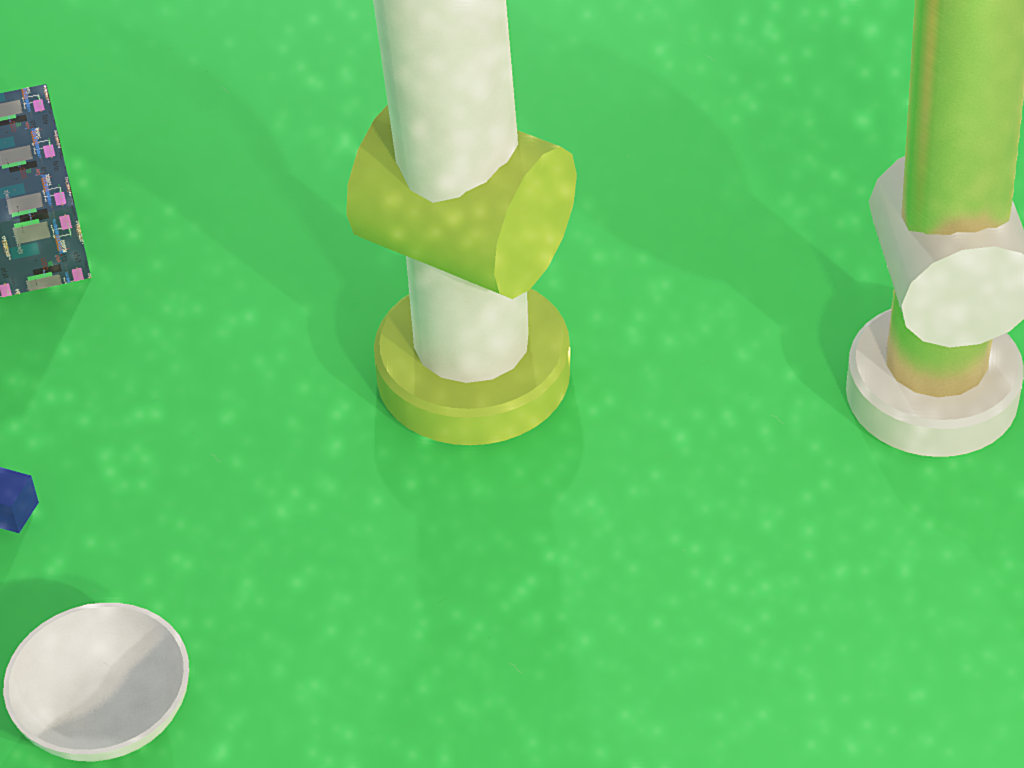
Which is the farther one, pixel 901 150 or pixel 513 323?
pixel 901 150

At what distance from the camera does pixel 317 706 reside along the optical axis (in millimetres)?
1425

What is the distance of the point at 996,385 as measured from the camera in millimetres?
1535

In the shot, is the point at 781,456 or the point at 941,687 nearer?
the point at 941,687

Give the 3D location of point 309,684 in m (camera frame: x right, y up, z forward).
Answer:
(-0.122, -0.181, 1.436)

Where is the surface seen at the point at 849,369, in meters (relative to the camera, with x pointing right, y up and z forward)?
(0.220, 0.009, 1.558)

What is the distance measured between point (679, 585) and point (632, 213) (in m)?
0.335

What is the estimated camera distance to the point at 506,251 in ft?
4.713

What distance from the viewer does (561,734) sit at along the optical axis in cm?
140.6

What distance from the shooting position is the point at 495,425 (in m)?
1.545

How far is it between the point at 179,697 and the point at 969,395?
0.535 metres

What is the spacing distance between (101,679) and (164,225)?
0.399 m

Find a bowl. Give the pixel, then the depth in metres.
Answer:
(97, 681), 1.437 metres

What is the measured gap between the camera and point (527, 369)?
5.110ft

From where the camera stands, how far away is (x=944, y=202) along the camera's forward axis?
1.408 metres

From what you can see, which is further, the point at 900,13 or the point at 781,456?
the point at 900,13

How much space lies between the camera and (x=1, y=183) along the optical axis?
1.643m

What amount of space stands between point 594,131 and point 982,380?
379 mm
